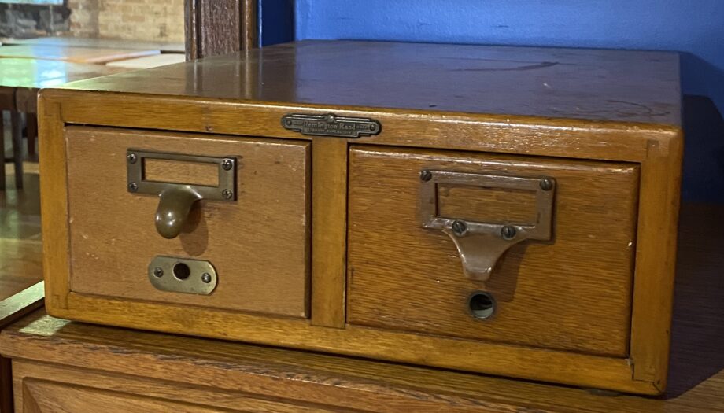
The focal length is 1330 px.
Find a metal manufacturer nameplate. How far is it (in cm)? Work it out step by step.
Position in the image: (330, 125)
Endpoints: (282, 122), (381, 128)
Apparent size = √((381 − 282)² + (128 − 122)²) = 99 px
Physical size ≈ 5.2 cm
Depth = focal length × physical size / apparent size = 1330 × 5.2 / 99 = 69.9 cm
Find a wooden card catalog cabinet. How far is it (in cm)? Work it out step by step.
Position in the image: (379, 207)
Endpoints: (44, 188), (677, 216)
Apparent size = √((677 − 44)² + (216 − 188)²) = 634 px
Physical size ≈ 34.0 cm
Depth = focal length × physical size / apparent size = 1330 × 34.0 / 634 = 71.3 cm
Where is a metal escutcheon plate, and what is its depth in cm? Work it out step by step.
Position in the image: (182, 275)
Endpoints: (148, 271), (217, 280)
Apparent size = √((217 − 148)² + (280 − 271)²) = 70 px
Physical size ≈ 3.9 cm
Depth = focal length × physical size / apparent size = 1330 × 3.9 / 70 = 74.1 cm
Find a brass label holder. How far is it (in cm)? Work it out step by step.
Position in the image: (485, 234)
Endpoints: (421, 217), (552, 220)
Apparent size = √((552 − 421)² + (220 − 217)²) = 131 px
Physical size ≈ 6.7 cm
Depth = focal length × physical size / apparent size = 1330 × 6.7 / 131 = 68.0 cm
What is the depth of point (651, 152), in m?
0.660
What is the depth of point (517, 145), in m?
0.679
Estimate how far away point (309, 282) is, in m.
0.730
